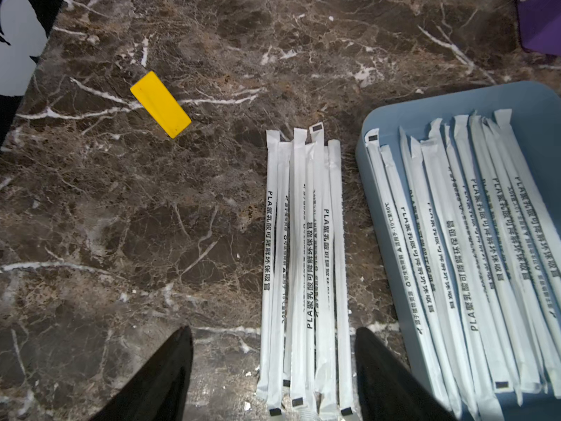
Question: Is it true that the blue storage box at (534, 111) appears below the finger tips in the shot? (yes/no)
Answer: no

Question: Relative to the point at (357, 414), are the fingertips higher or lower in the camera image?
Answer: higher

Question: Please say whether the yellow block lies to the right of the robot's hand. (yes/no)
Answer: no

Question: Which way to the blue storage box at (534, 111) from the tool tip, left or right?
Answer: right

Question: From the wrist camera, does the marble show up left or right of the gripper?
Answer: left

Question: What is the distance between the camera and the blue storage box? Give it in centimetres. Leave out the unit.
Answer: 22.6

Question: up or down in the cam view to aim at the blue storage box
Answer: up

